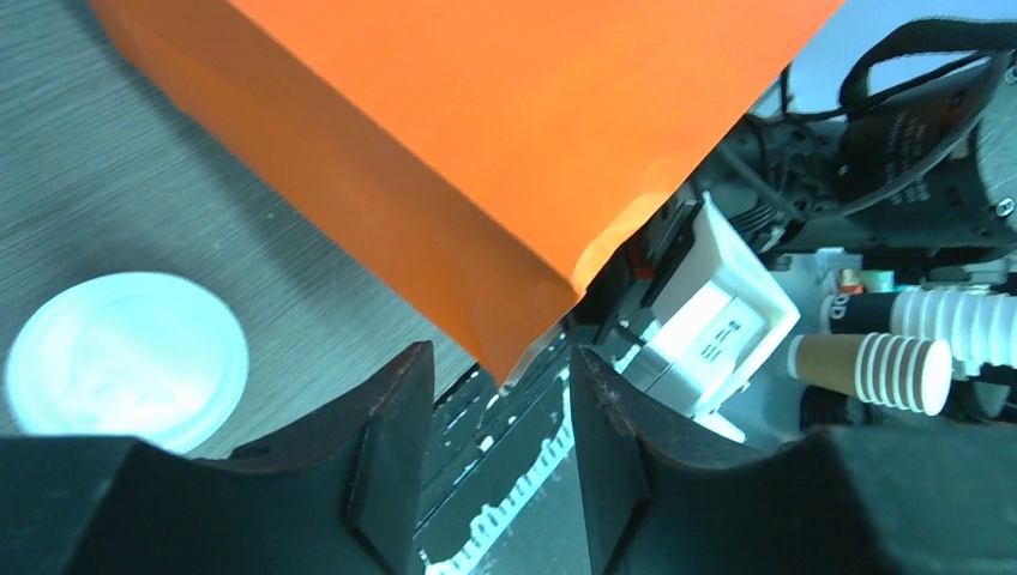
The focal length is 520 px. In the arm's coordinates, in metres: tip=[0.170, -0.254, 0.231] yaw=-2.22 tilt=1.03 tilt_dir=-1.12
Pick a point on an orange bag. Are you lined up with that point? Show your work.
Orange bag: at (477, 132)
Where the gripper would land, going straight down: (294, 318)
Gap right in the image ~ -0.010 m (measured parallel to the ground, though from here the point appears right of the landing spot)
Gap up in the image ~ 0.061 m
Image right, in the arm's axes = (cos(yaw), sin(yaw)) = (cos(-2.22), sin(-2.22)) = (-0.605, -0.797)
Image up, in the arm's axes = (-sin(yaw), cos(yaw)) = (0.797, -0.605)
Move = gap right * image right + gap up * image up = -0.010 * (-0.605, -0.797) + 0.061 * (0.797, -0.605) = (0.055, -0.029) m
Target = tip + move = (0.170, -0.254) + (0.055, -0.029) = (0.225, -0.283) m
Distance to move = sqrt(0.055**2 + (-0.029)**2) = 0.062 m
Lined up (within 0.02 m)? 0.062 >= 0.02, so no
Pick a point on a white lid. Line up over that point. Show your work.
White lid: at (128, 352)
Where the gripper would land, going straight down: (294, 318)
Gap right in the image ~ -0.085 m
Gap up in the image ~ -0.012 m
Image right, in the arm's axes = (cos(yaw), sin(yaw)) = (cos(-2.22), sin(-2.22)) = (-0.605, -0.797)
Image up, in the arm's axes = (-sin(yaw), cos(yaw)) = (0.797, -0.605)
Move = gap right * image right + gap up * image up = -0.085 * (-0.605, -0.797) + (-0.012) * (0.797, -0.605) = (0.042, 0.075) m
Target = tip + move = (0.170, -0.254) + (0.042, 0.075) = (0.212, -0.179) m
Distance to move = sqrt(0.042**2 + 0.075**2) = 0.086 m
Lined up already (within 0.02 m)? 0.086 >= 0.02, so no
